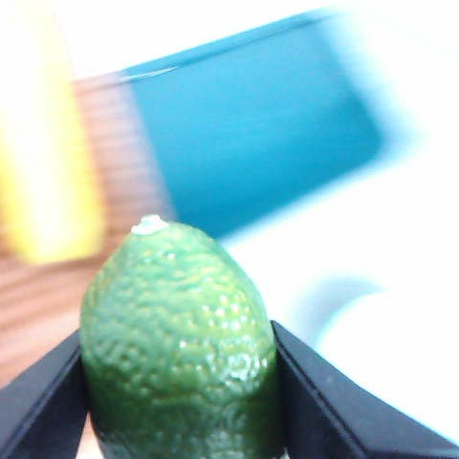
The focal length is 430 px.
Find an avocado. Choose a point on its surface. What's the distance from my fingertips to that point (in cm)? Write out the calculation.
Where the fingertips would meet: pixel (186, 334), depth ≈ 12.3 cm
Avocado: pixel (182, 336), depth ≈ 8.5 cm
Forward = object depth - fingertip depth = 8.5 - 12.3 = -3.8 cm
Right of the fingertips ≈ -0.1 cm
Down from the fingertips ≈ -0.9 cm
Straight-line distance = √(forward² + right² + down²) = √((-3.8)² + (-0.1)² + (-0.9)²) = 3.9 cm
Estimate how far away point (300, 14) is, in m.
0.39
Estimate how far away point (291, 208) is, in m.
0.34
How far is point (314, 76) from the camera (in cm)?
37.7
